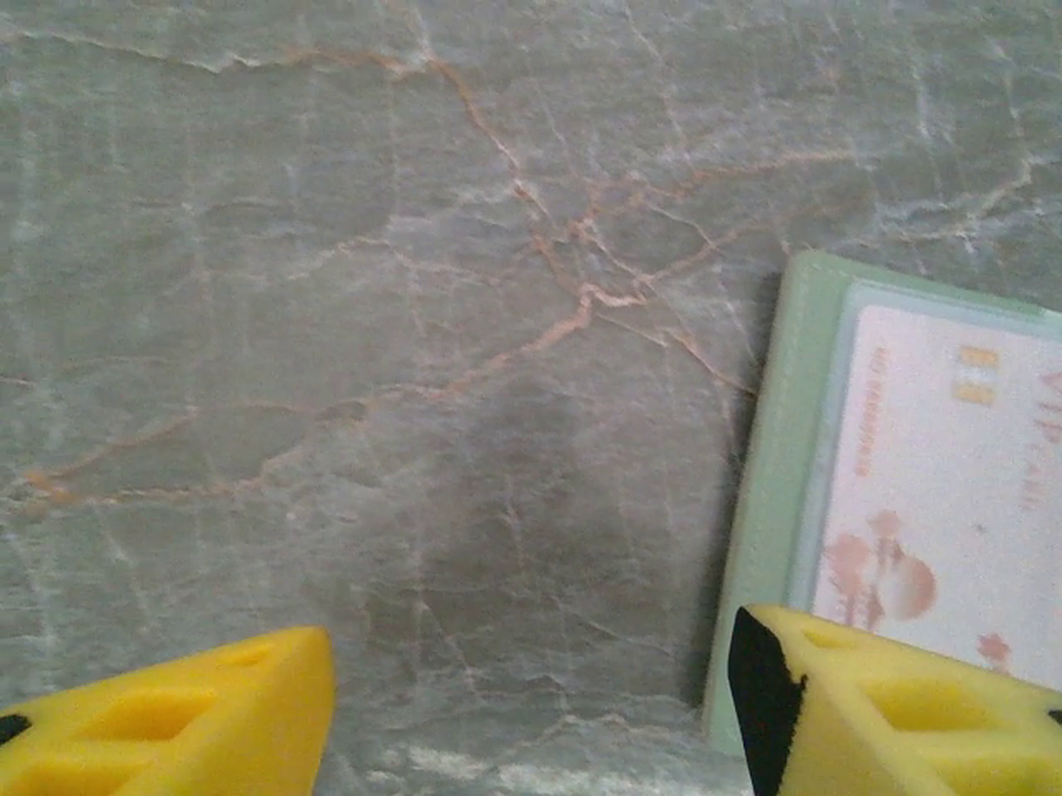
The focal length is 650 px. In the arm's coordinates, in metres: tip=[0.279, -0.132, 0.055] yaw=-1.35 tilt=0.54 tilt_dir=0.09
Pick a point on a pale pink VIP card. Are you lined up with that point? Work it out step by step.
Pale pink VIP card: pixel (941, 538)
Where the gripper would land: (517, 581)
Error right in the image ≈ 0.091 m
Error up in the image ≈ 0.008 m
Image right, in the arm's axes = (cos(yaw), sin(yaw)) = (cos(-1.35), sin(-1.35)) = (0.219, -0.976)
Image up, in the arm's axes = (-sin(yaw), cos(yaw)) = (0.976, 0.219)
Move = error right × image right + error up × image up = 0.091 × (0.219, -0.976) + 0.008 × (0.976, 0.219) = (0.028, -0.087) m
Target = tip + move = (0.279, -0.132) + (0.028, -0.087) = (0.307, -0.219) m
Length of the move = √(0.028² + (-0.087)²) = 0.091 m
Lined up (within 0.02 m)? 0.091 ≥ 0.02, so no
